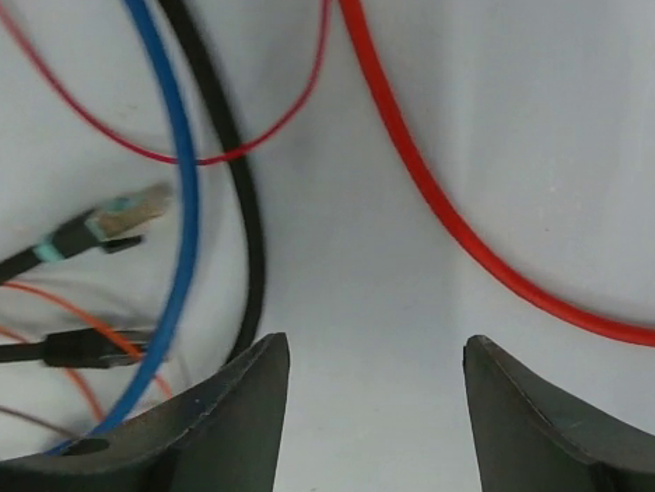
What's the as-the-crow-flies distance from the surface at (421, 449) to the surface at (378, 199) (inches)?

3.9 in or so.

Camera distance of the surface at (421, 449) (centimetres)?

20.5 cm.

